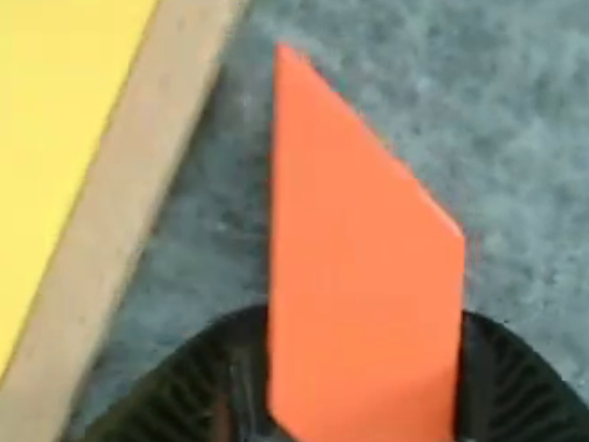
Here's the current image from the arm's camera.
How far do you reckon the orange parallelogram seen at (x=360, y=235) is from pixel (x=168, y=329)? Tell me briefly.
Answer:
Roughly 3.5 cm.
Kindly provide the distance between pixel (x=116, y=314) and pixel (x=37, y=430). Tell me briefly.
Answer:
Roughly 1.9 cm.
What's the z-distance of pixel (x=302, y=358) from the camera? Tell me briefly.
Answer:
Around 10.9 cm.
If you measured straight from pixel (x=535, y=233) to pixel (x=205, y=73) with a ruler, what would you get? Answer in a sentence.
Answer:
The distance is about 5.3 cm.
depth of the orange parallelogram seen at (x=360, y=235)
Tell me briefly.
Answer:
Roughly 10.6 cm.
If I'm looking through this camera, how far away is pixel (x=168, y=329)? Answer in a sentence.
Answer:
That's 12.4 cm.
